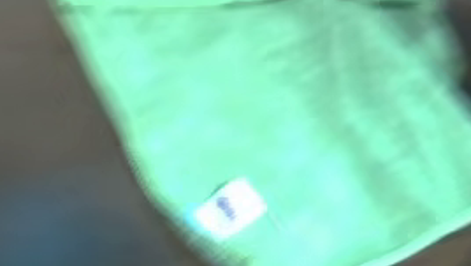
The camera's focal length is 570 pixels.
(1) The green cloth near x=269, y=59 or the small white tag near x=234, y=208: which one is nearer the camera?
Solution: small white tag
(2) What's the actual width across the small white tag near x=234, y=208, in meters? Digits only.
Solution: 0.021
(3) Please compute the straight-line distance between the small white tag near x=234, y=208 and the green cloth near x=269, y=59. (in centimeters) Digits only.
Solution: 11.9
